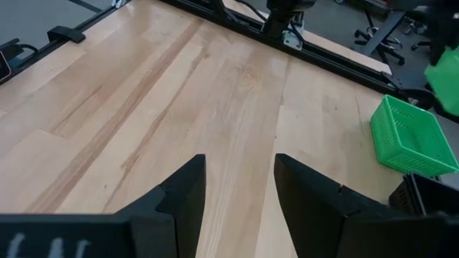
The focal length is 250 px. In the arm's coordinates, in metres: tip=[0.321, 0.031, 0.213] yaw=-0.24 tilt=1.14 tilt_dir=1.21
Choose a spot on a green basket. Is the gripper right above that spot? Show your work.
Green basket: pixel (407, 150)
Where the gripper would land: below the image
Gap right in the image ≈ 0.367 m
Gap up in the image ≈ 0.196 m
Image right, in the arm's axes = (cos(yaw), sin(yaw)) = (cos(-0.24), sin(-0.24)) = (0.971, -0.238)
Image up, in the arm's axes = (-sin(yaw), cos(yaw)) = (0.238, 0.971)
Move = gap right × image right + gap up × image up = 0.367 × (0.971, -0.238) + 0.196 × (0.238, 0.971) = (0.403, 0.103) m
Goal = tip + move = (0.321, 0.031) + (0.403, 0.103) = (0.724, 0.134) m
Distance to move = √(0.403² + 0.103²) = 0.416 m
Lined up (within 0.02 m)? 0.416 ≥ 0.02, so no
